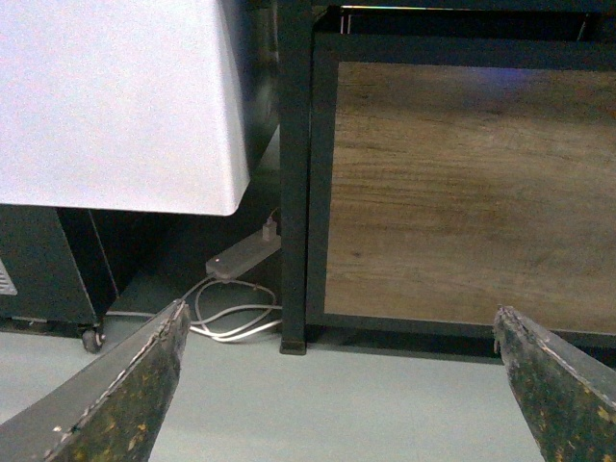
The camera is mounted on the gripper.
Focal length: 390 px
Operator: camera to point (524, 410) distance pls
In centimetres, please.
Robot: 8.8 centimetres
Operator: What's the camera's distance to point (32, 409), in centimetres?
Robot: 6.2 centimetres
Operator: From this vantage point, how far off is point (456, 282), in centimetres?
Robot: 58.7 centimetres
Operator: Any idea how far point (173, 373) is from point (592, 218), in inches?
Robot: 23.2 inches
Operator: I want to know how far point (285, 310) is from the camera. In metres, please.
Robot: 0.686 metres
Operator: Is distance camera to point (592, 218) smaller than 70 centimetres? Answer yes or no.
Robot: Yes
